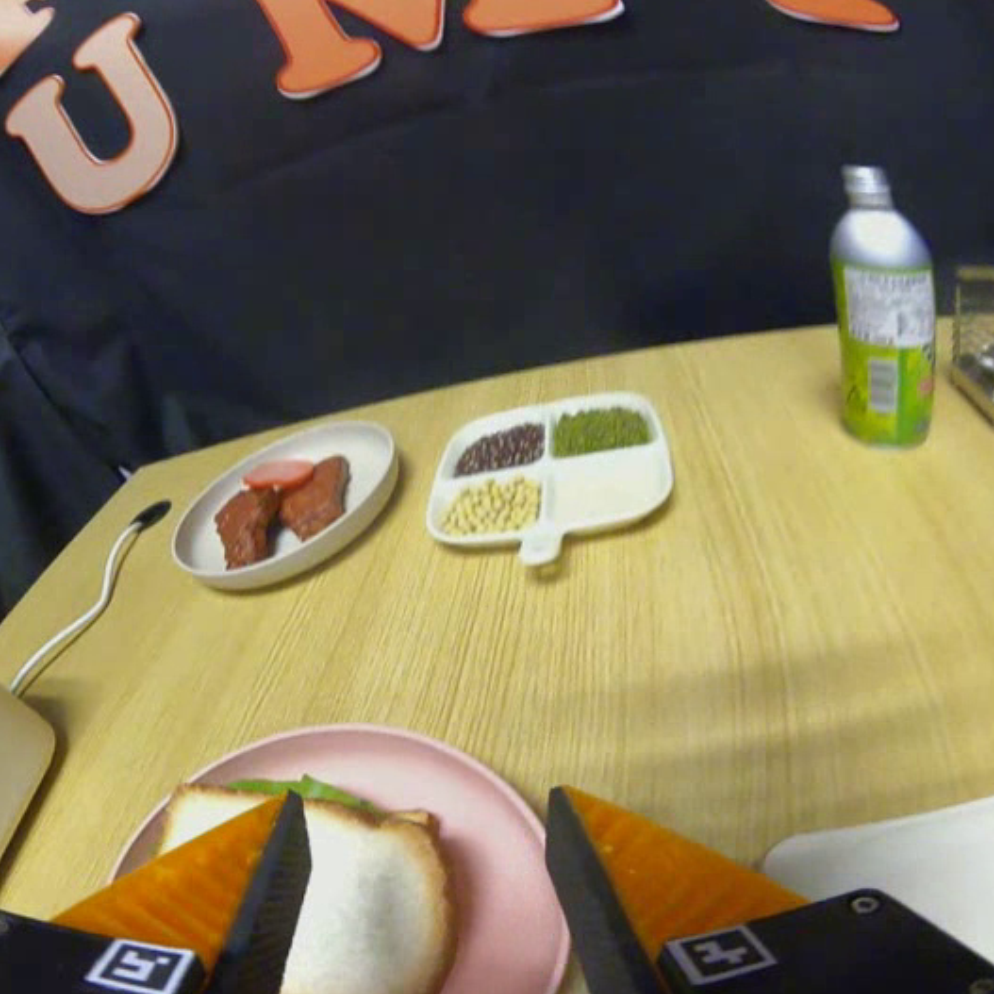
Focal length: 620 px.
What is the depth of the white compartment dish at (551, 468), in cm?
41.1
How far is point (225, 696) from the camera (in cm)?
35.5
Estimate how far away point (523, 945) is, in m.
0.164
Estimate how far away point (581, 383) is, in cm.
52.8
